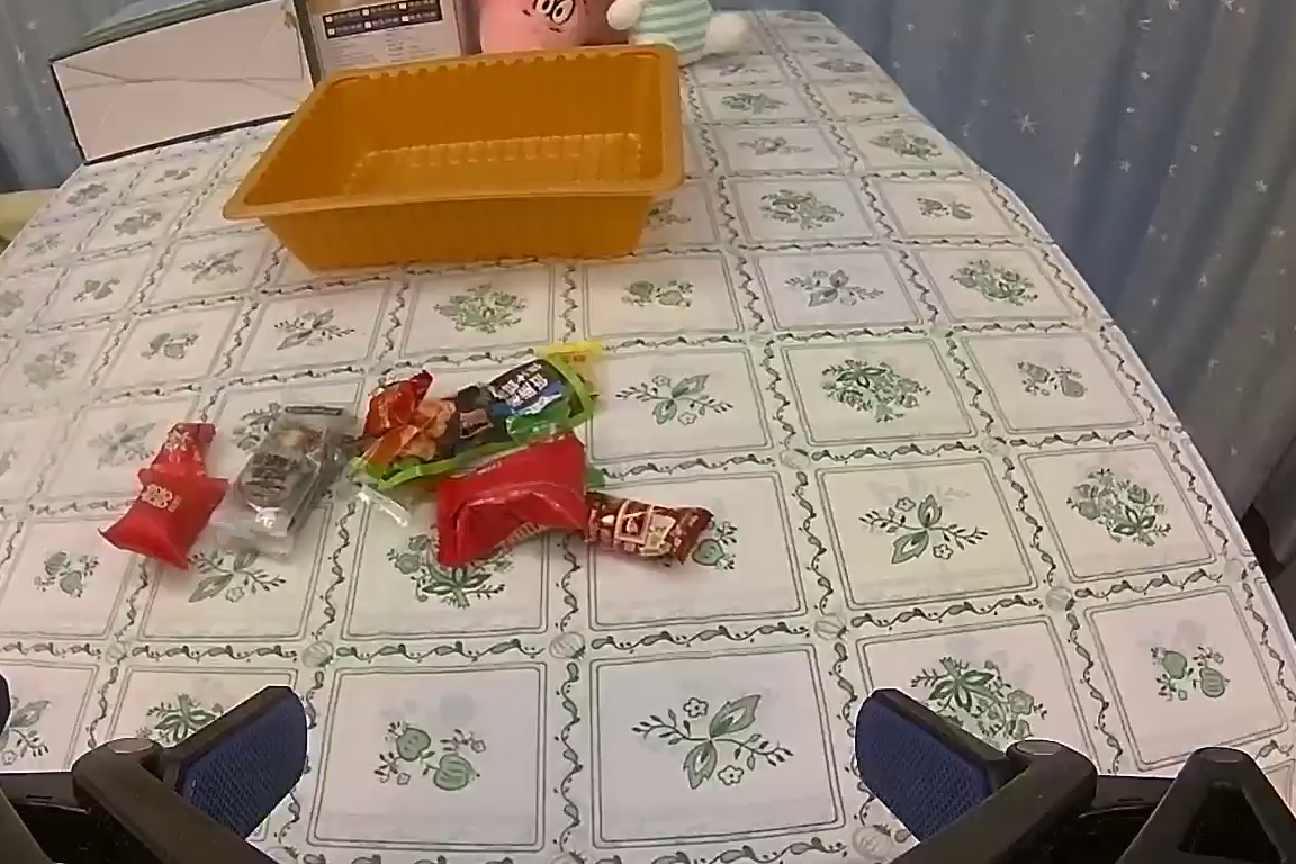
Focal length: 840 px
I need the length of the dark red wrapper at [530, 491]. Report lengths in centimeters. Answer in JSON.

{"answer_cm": 6.2}

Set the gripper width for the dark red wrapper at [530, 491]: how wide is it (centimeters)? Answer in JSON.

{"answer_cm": 3.3}

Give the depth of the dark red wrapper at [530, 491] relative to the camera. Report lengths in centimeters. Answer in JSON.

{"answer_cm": 32.7}

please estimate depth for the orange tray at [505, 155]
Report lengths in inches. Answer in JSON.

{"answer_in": 22.6}

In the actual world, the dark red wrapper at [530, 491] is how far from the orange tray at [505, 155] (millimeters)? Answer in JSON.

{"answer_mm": 350}

